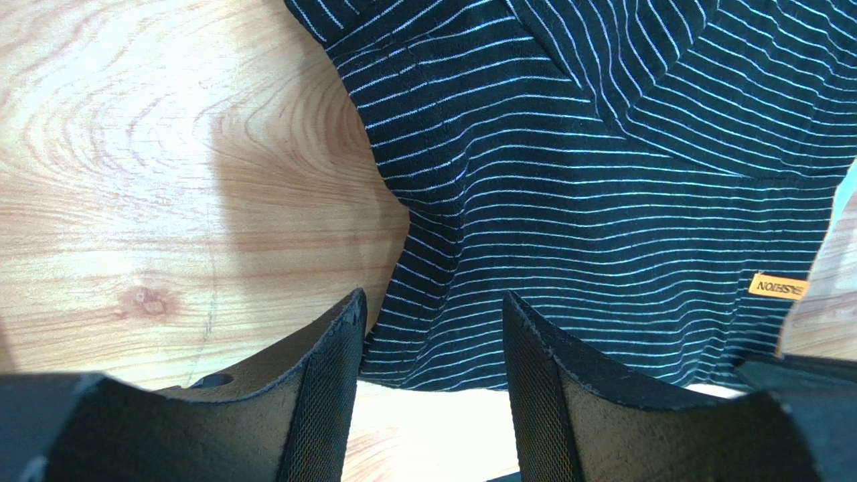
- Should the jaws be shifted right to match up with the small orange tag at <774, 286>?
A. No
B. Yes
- B. Yes
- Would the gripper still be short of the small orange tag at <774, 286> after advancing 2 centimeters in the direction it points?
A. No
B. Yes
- B. Yes
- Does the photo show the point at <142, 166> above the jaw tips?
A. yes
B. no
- A. yes
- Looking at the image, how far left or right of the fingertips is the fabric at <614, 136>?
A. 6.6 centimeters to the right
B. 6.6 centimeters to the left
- A. 6.6 centimeters to the right
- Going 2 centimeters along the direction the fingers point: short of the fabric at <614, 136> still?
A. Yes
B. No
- A. Yes
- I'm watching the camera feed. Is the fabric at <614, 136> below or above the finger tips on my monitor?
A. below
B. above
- B. above
